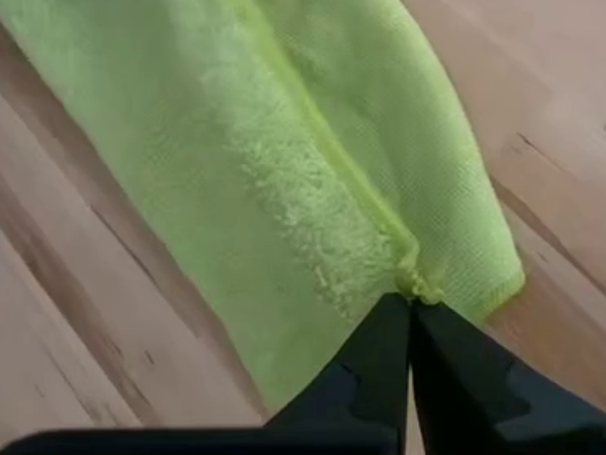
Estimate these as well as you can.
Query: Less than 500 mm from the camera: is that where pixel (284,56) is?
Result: Yes.
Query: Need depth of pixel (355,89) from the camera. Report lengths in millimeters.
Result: 213
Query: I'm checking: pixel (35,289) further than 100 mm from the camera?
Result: Yes.
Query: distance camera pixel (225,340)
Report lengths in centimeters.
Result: 23.3
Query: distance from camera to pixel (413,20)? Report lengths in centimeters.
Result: 20.9
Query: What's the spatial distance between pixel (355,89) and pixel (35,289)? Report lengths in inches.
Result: 7.1
